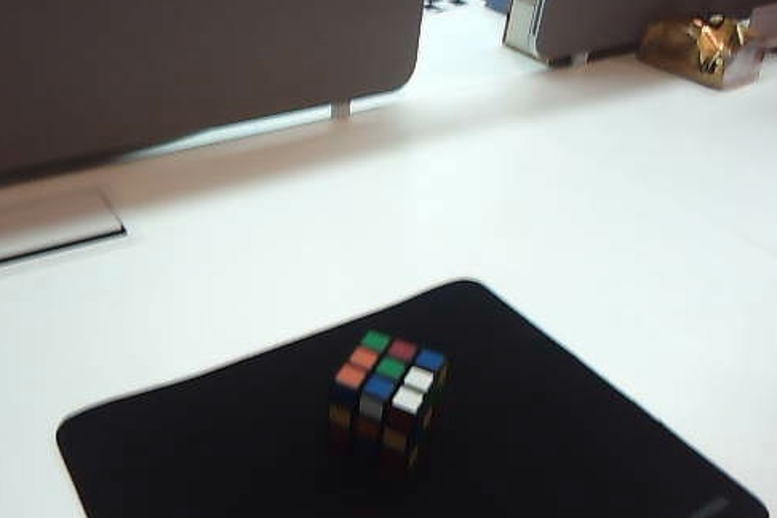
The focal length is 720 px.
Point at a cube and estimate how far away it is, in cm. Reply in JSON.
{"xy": [386, 390], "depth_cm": 43.7}
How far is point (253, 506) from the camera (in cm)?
43.7
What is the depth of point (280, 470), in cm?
45.9
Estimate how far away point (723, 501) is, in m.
0.45
